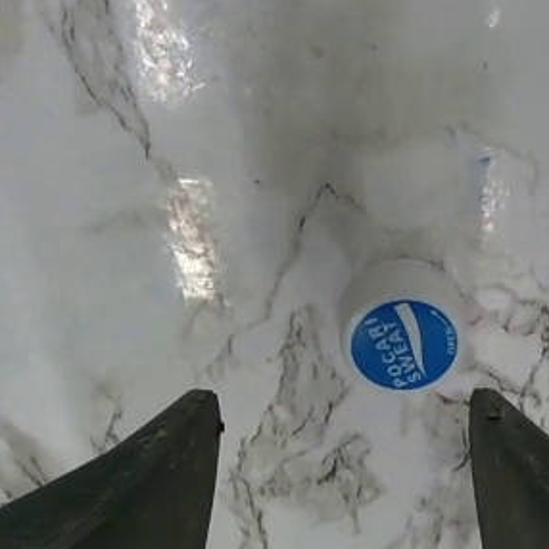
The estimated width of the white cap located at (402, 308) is 0.028m.
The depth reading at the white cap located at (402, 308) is 0.169m.
